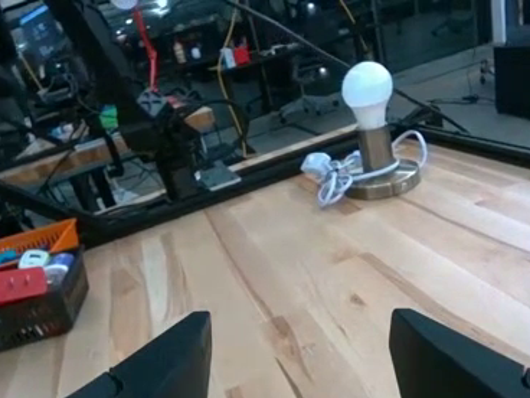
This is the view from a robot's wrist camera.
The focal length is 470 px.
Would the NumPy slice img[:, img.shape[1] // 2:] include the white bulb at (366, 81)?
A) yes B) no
A
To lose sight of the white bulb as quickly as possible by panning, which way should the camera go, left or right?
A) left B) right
A
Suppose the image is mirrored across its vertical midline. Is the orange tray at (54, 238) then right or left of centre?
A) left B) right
B
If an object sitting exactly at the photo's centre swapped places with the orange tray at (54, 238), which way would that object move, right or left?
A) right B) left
B
